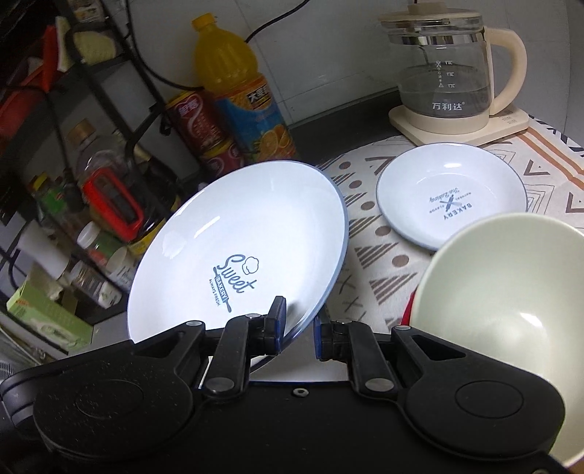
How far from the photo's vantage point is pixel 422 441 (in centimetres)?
3.8

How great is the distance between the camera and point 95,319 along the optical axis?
35.9 centimetres

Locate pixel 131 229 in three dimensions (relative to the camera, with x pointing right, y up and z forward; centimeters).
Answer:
(-19.4, 1.7, 27.0)

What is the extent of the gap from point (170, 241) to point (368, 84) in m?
0.405

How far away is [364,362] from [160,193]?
0.985 feet

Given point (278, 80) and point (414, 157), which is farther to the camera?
point (278, 80)

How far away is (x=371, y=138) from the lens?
1.267ft

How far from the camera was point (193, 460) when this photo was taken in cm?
3.4

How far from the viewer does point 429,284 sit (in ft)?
0.406

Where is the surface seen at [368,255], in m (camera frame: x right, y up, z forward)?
(0.070, -0.012, 0.269)

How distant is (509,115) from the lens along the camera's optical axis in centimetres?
29.2

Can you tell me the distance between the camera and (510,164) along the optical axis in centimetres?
26.6

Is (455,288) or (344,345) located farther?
(455,288)

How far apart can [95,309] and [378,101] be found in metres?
0.605

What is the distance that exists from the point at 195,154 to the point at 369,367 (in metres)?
0.401

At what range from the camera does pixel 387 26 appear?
24.3 cm

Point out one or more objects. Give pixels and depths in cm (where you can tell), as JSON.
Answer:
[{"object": "cream bowl", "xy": [511, 288], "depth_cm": 14.4}, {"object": "orange juice bottle", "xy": [237, 92], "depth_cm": 29.4}, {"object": "patterned cloth", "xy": [368, 233], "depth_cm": 28.8}, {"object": "glass kettle", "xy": [445, 73]}]

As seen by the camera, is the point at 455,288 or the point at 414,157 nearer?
the point at 455,288
